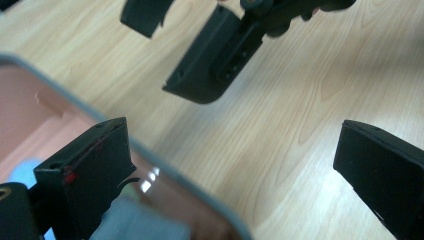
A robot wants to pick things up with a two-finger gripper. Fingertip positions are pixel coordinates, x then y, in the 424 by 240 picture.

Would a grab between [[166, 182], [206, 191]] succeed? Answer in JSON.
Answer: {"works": false, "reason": "too_narrow"}

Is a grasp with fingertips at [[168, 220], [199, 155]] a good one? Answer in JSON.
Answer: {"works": true}

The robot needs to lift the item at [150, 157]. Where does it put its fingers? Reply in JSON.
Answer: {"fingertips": [[173, 204], [198, 169]]}

